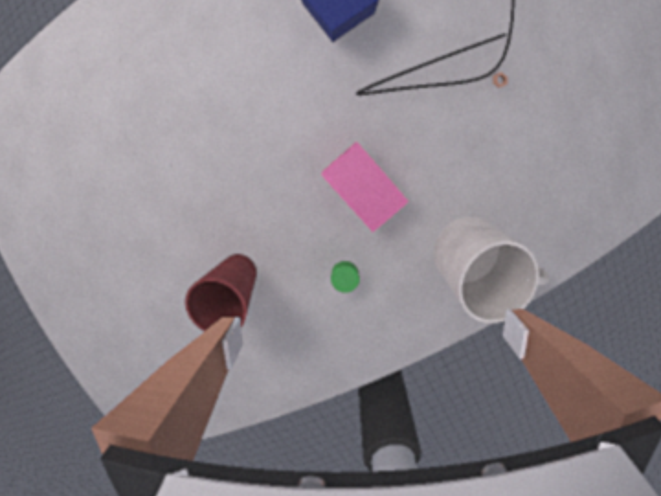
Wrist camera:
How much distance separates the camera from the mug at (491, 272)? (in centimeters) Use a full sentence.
The z-distance from the camera to the mug at (491, 272) is 47.5 centimeters.

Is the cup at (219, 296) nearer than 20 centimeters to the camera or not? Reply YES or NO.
NO

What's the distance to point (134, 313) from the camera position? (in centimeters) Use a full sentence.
Along the camera's viewing axis, point (134, 313) is 51.5 centimeters out.

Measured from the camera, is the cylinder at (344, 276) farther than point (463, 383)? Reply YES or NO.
NO

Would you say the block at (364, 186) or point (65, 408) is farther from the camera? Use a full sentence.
Looking at the block at (364, 186) and point (65, 408), the one further back is point (65, 408).

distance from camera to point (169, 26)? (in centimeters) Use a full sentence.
The distance between the lens and point (169, 26) is 40.2 centimeters.

